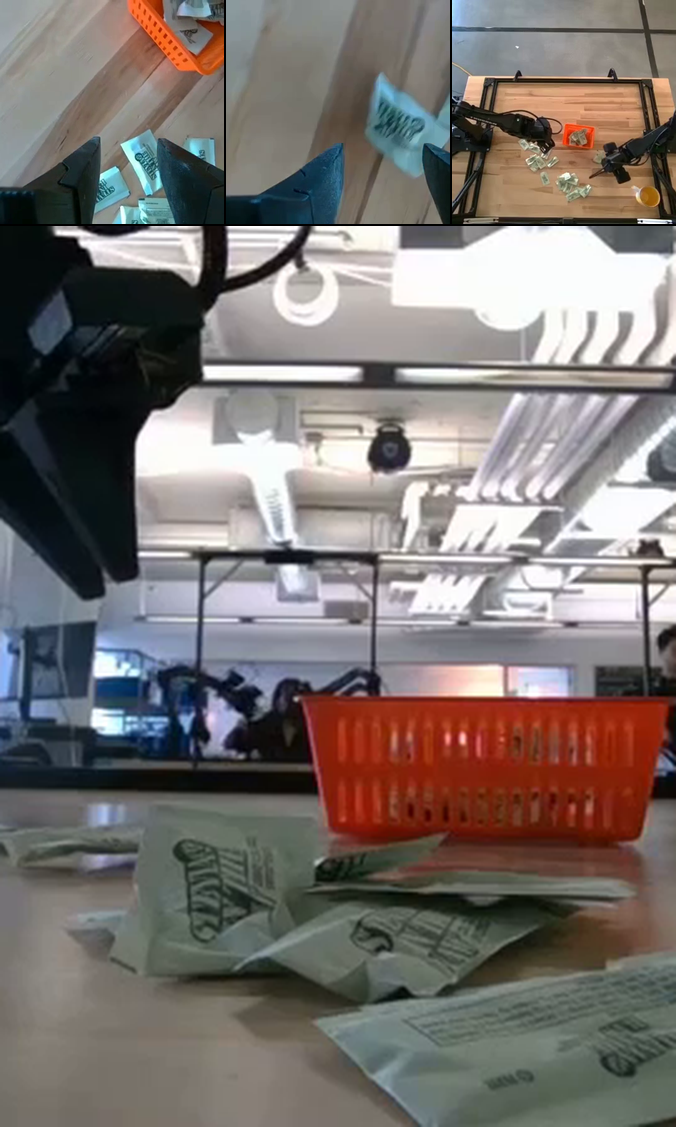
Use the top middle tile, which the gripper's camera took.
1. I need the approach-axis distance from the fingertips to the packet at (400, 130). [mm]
14 millimeters
